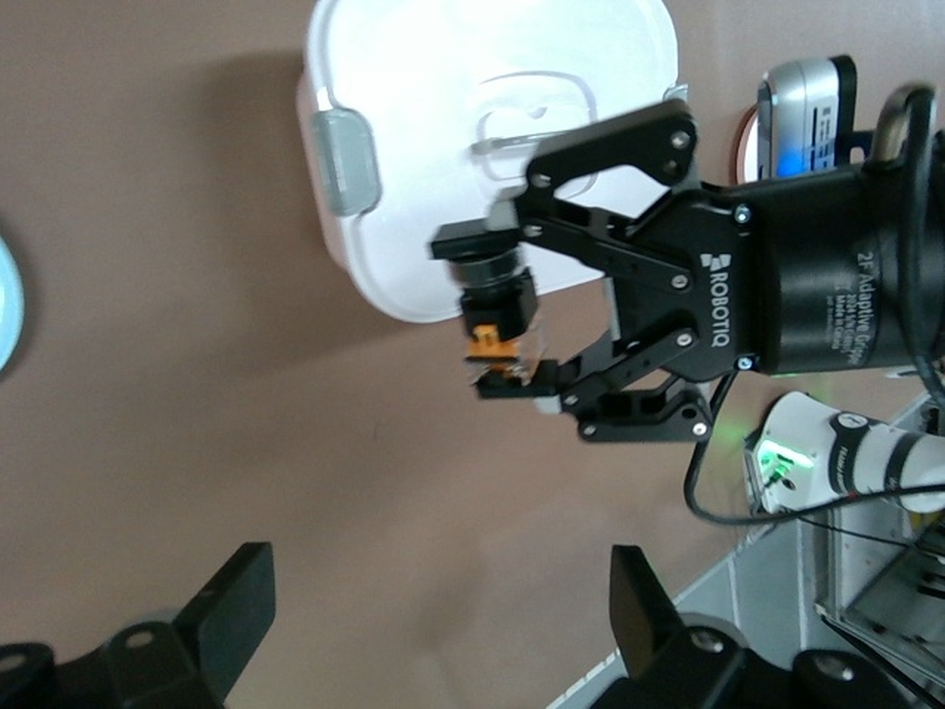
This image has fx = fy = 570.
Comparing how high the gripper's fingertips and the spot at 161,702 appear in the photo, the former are higher.
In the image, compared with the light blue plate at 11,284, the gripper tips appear lower.
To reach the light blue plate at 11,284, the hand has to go left.
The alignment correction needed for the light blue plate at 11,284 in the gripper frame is 0.32 m left and 0.10 m up.
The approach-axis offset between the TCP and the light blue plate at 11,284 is 0.24 m.
